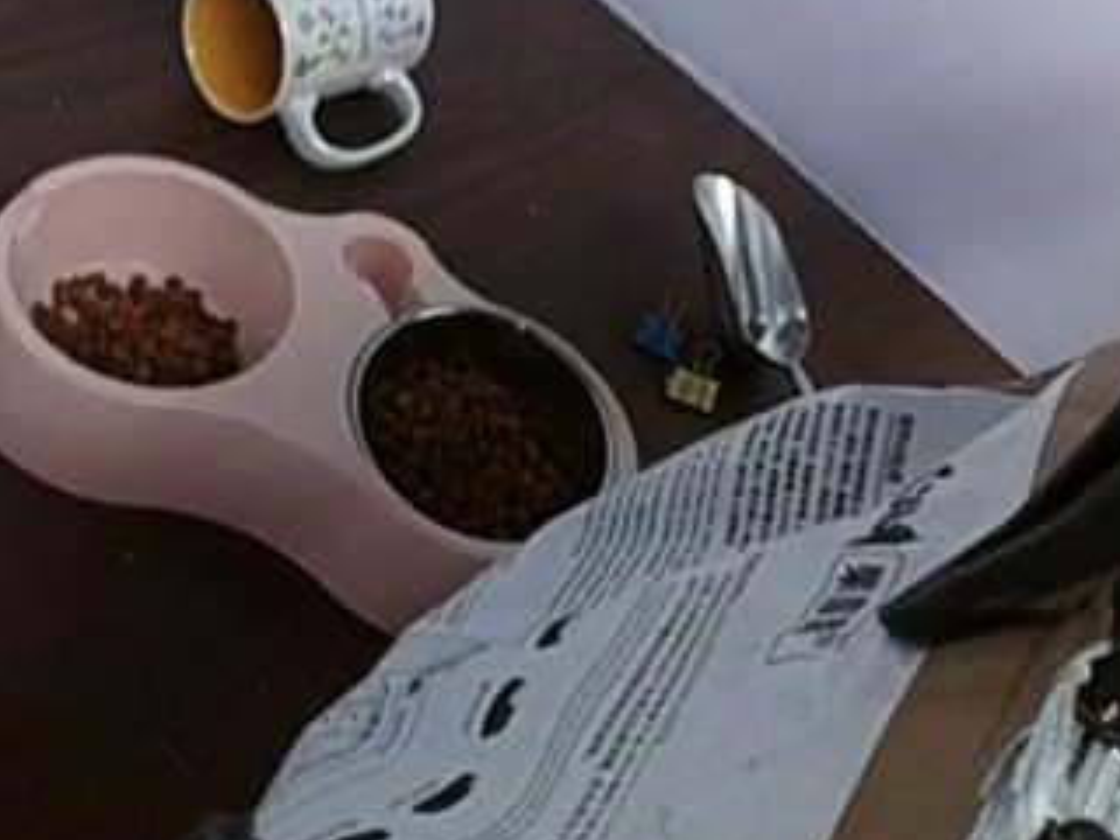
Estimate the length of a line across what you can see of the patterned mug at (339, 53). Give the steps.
Real size ~ 13.6 cm
Endpoints: (194, 78), (433, 38)
Apparent size = sqrt((433 - 194)**2 + (78 - 38)**2) = 242 px
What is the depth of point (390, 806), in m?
0.227
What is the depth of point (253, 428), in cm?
42.1
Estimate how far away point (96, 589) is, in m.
0.395
